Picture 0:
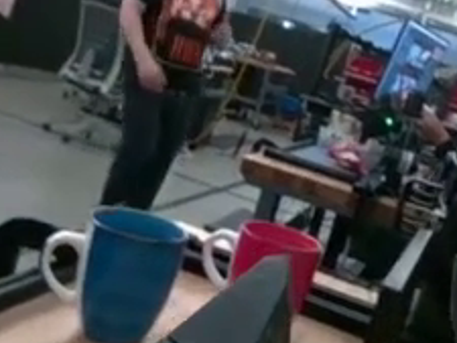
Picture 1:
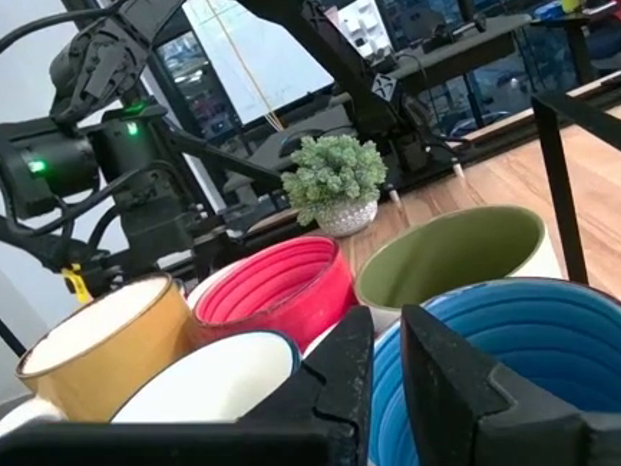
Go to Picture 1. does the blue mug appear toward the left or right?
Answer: Right
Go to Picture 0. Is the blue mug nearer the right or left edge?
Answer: Left
